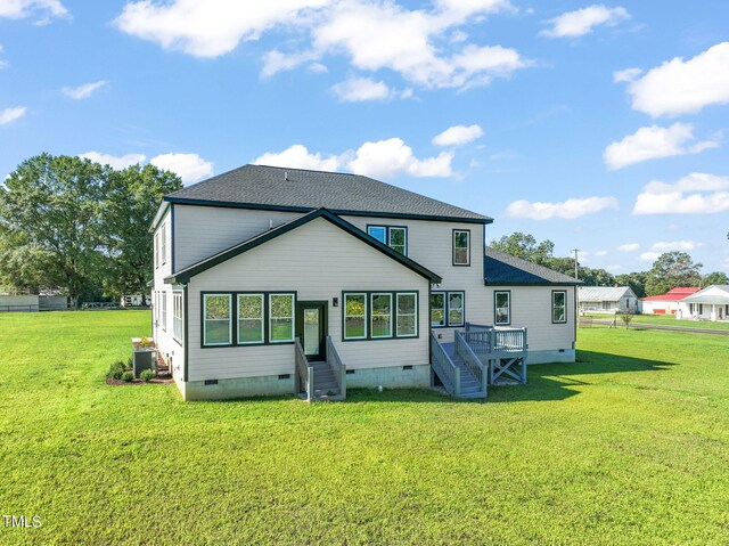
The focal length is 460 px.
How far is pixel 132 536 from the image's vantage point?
19.2ft

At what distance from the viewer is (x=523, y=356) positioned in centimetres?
1603

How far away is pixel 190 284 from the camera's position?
12.1 meters

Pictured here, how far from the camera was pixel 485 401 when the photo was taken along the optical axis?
13.2m

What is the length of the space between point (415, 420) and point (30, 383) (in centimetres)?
1162

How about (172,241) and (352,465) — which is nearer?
(352,465)

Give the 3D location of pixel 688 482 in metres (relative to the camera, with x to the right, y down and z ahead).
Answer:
(5.48, 3.55, 7.79)

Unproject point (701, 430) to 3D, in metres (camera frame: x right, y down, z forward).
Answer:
(7.81, 3.65, 10.67)

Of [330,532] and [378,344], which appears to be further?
[378,344]

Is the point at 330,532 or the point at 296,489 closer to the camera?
the point at 330,532

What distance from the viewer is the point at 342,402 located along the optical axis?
12414mm

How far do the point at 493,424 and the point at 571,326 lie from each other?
39.7ft

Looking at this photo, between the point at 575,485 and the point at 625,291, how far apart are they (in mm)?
76313

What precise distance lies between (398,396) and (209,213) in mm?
7983

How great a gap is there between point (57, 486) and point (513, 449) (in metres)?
7.92

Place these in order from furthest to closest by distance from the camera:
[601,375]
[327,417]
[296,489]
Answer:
1. [601,375]
2. [327,417]
3. [296,489]

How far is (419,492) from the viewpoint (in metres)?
7.18

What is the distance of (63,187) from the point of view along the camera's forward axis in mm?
54781

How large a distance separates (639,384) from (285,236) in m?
12.9

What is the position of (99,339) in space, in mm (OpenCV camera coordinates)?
(-14528, 3624, 25234)

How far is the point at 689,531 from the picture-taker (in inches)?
246

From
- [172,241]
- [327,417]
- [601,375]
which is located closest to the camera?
[327,417]

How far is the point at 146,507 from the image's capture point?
6.52 meters
